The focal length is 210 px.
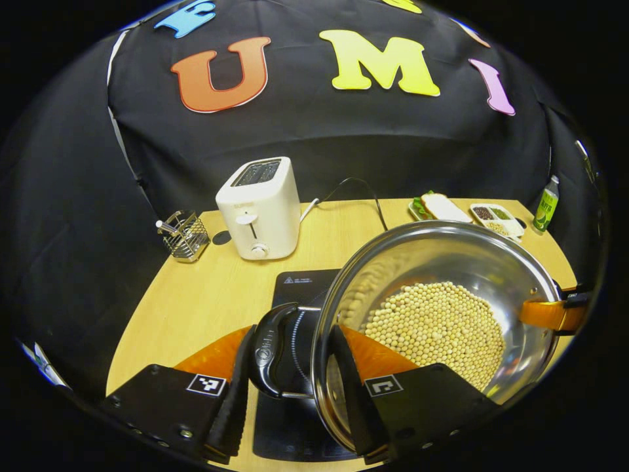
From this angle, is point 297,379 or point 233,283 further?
point 233,283

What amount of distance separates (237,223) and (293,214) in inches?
4.89

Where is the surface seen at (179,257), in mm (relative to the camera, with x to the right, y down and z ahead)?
(-301, 53, 395)

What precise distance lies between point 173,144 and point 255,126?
28.1 cm

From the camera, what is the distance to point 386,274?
7.93 inches

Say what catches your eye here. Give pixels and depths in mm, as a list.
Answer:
- black induction cooktop (297,288): 289 mm
- desk (199,301): 324 mm
- round stainless-steel pot (441,314): 181 mm

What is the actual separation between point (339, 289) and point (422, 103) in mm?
659

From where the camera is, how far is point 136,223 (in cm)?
54.8

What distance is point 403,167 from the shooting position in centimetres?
58.3

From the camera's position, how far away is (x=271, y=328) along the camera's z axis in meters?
0.13

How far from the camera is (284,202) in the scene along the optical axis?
35.5cm

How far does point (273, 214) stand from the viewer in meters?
0.34

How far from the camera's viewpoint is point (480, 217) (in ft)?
1.37

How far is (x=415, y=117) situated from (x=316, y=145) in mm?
327

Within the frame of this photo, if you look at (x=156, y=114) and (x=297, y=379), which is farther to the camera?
(x=156, y=114)

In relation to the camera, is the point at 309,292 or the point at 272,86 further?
the point at 272,86

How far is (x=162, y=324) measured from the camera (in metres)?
0.28

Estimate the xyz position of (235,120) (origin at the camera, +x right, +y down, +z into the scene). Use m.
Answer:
(-0.217, -0.375, 0.478)
